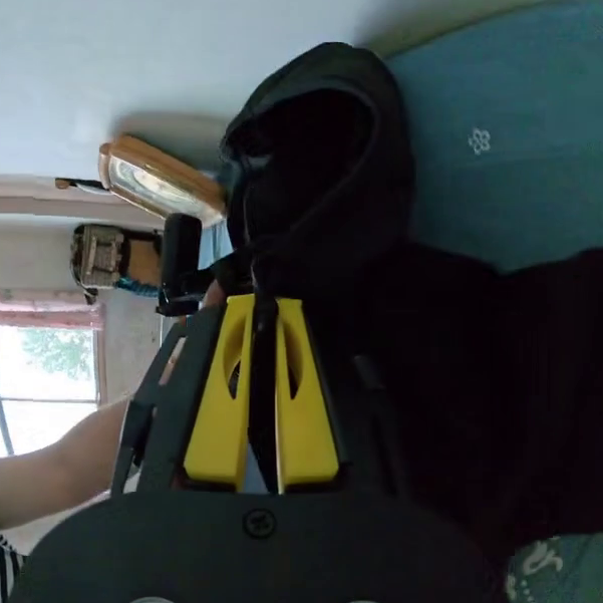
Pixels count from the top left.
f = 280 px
Where along the depth axis is pixel <76, 159>, counting from the camera? In m, please. 0.56 m
Camera-to-pixel <28, 301> range? In m, please. 1.84 m
What's the camera depth reading for pixel <38, 305>? In m, please. 1.90 m
From this vantage point, how far off is pixel <108, 309>? In m, please. 2.28 m
Work out how far pixel <16, 361> is from the camera's viewpoint. In m, please. 1.91 m
Report the depth value at pixel <154, 337>. In m, please. 2.54 m
Pixel <63, 306> is how far from the camera? In m, please. 2.02 m
